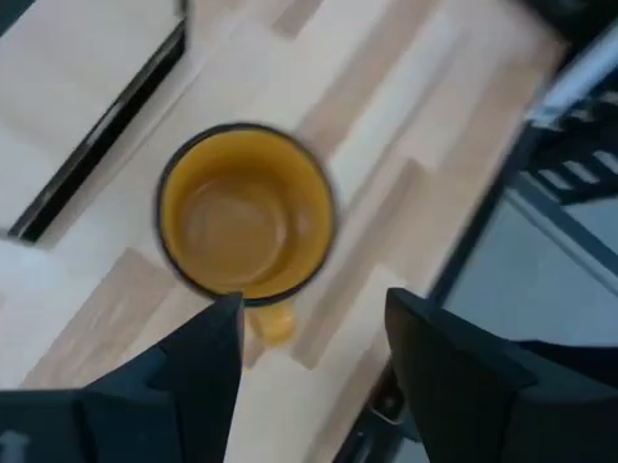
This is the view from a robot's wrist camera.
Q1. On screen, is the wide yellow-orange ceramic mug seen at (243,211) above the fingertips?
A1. yes

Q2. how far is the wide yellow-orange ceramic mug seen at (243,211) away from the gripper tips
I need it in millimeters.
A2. 233 mm

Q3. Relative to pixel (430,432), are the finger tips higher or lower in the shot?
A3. higher

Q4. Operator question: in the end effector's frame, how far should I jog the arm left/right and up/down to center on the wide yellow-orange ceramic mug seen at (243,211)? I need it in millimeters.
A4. 36 mm left; 41 mm down

